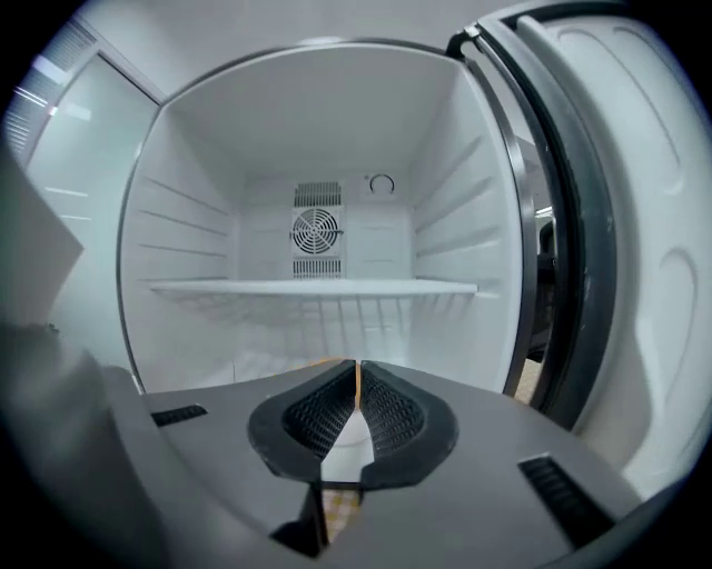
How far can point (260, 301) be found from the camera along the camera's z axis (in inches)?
11.96

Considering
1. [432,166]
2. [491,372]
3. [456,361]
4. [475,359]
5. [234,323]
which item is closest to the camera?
[491,372]

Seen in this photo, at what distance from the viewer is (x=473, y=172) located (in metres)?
0.118

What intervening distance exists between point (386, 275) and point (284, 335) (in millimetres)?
228

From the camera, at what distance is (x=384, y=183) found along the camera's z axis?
288mm

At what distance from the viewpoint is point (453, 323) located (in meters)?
0.166

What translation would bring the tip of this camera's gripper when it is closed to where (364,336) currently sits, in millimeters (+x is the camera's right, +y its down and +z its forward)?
(20, 50, 200)

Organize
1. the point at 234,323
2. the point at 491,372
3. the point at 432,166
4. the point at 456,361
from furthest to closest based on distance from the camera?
the point at 234,323 > the point at 432,166 > the point at 456,361 > the point at 491,372

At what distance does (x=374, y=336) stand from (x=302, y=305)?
148 mm

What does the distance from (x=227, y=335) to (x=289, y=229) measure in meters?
0.236

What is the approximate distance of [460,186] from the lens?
0.142 m

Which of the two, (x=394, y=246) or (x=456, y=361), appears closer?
(x=456, y=361)

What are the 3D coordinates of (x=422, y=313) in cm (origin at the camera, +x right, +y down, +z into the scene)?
(10.1, 5.1, 24.9)

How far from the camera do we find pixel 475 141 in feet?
0.345

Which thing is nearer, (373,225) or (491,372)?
(491,372)

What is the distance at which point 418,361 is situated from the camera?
10.03 inches

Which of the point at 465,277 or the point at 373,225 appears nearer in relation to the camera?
the point at 465,277

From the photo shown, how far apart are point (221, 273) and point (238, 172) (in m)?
0.199

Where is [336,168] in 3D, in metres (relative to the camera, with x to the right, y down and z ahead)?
(-0.039, -0.213, 0.282)

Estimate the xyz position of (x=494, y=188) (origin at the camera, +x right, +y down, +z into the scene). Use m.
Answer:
(0.107, -0.073, 0.100)

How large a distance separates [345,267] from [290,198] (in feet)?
0.558

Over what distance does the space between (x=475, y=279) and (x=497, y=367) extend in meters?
0.077

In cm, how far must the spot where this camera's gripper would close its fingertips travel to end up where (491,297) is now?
12.2

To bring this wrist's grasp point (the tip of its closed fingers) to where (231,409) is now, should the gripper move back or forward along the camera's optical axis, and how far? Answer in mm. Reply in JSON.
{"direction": "back", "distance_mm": 64}

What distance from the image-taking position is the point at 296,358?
1.002 ft

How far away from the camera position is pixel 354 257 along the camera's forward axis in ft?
0.963

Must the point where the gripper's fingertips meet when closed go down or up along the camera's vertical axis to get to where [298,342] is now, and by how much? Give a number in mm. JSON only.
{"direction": "down", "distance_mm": 67}
